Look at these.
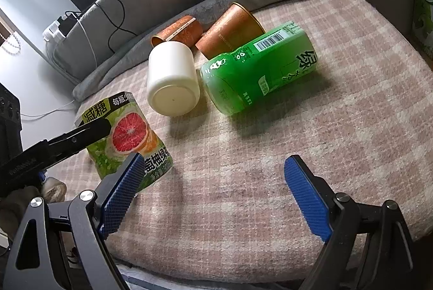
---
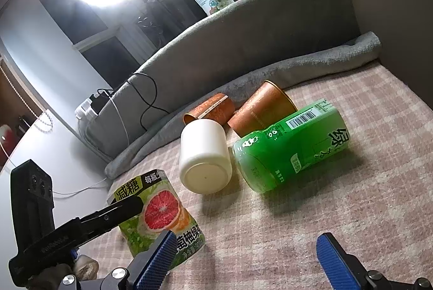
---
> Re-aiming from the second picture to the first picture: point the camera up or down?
down
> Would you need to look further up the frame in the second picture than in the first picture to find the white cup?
no
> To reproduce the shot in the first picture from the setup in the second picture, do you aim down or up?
down
